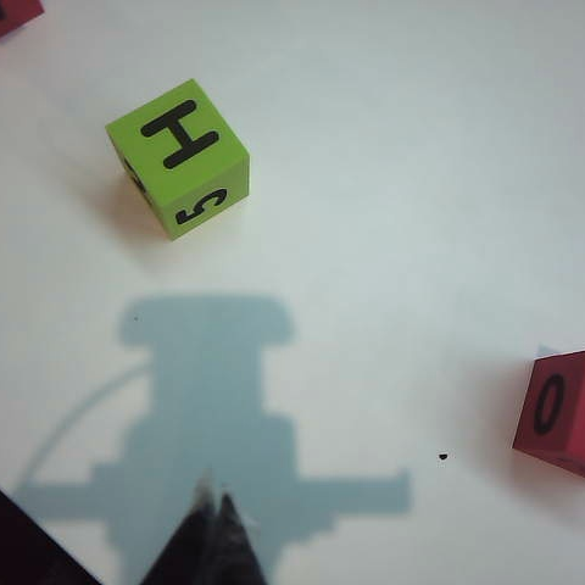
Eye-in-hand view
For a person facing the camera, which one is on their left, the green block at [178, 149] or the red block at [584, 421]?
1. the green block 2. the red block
2
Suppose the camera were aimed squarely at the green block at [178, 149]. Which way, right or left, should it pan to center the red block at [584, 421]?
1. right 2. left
1
